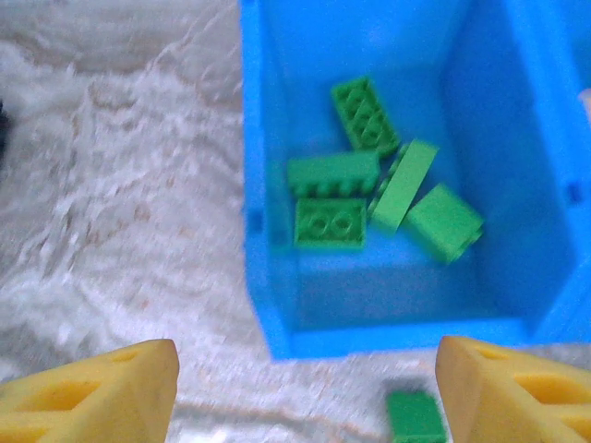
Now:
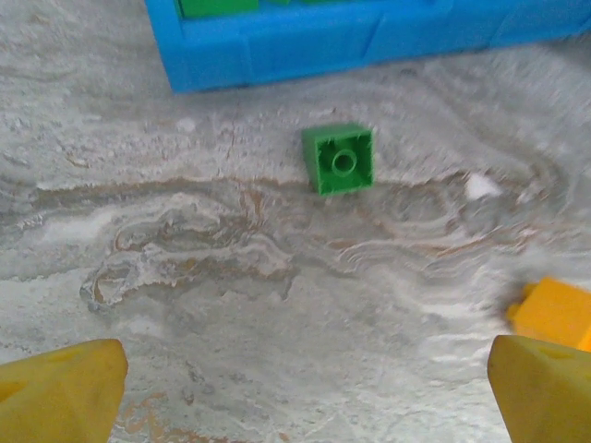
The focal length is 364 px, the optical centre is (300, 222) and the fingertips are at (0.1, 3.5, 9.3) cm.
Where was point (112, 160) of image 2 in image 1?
[230, 382]
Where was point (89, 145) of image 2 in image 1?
[214, 364]
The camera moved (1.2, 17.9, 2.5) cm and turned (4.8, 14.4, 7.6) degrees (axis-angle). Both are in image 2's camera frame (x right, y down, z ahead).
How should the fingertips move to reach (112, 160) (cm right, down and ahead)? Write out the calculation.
Same point in image 1: (230, 382)
Lens distortion: small
Corrected for the turn = (230, 382) rotated by (-4.8, -14.4, -7.6) degrees = (150, 450)
Disparity in y = 450 - 160 = 290 px
Pixels from centre = 450 - 222 = 228 px
Depth = (focal length * move down - pixels from centre * move ahead) / disparity = (364 * 17.9 - 228 * 2.5) / 290 = (6515.6 - 570) / 290 = 5945.6 / 290 = 20.5 cm
Right of the camera = (x - centre x) * depth / focal length = (112 - 300) * 20.5 / 364 = -10.6 cm
Down from the camera = (y - centre y) * depth / focal length = (160 - 222) * 20.5 / 364 = -3.5 cm
From the fingertips = (right, down, depth) - fingertips = (-10.6, -3.5, 20.5) - (0.1, 3.5, 9.3) = (-10.7, -7.0, 11.2) cm
Would the fingertips close on that exact spot? no
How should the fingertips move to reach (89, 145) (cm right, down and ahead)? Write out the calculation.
Same point in image 1: (214, 364)
Lens distortion: small
Corrected for the turn = (214, 364) rotated by (-4.8, -14.4, -7.6) degrees = (129, 434)
Disparity in y = 434 - 145 = 289 px
Pixels from centre = 434 - 222 = 212 px
Depth = (focal length * move down - pixels from centre * move ahead) / disparity = (364 * 17.9 - 212 * 2.5) / 289 = (6515.6 - 530) / 289 = 5985.6 / 289 = 20.7 cm
Right of the camera ~ -12.2 cm
Down from the camera ~ -4.4 cm
From the fingertips = (right, down, depth) - fingertips = (-12.2, -4.4, 20.7) - (0.1, 3.5, 9.3) = (-12.3, -7.9, 11.4) cm
Would the fingertips close on that exact spot? no
